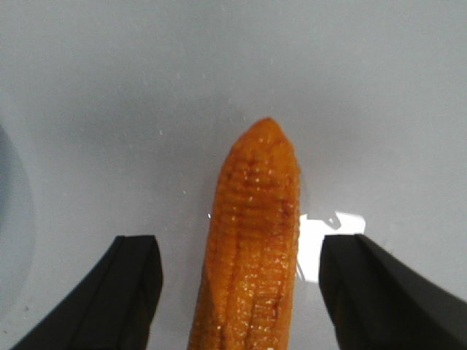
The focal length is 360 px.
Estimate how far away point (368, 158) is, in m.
0.187
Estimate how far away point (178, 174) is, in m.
0.195
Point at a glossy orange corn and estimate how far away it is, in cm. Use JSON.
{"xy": [244, 308], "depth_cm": 14.7}
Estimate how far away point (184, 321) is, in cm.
20.4
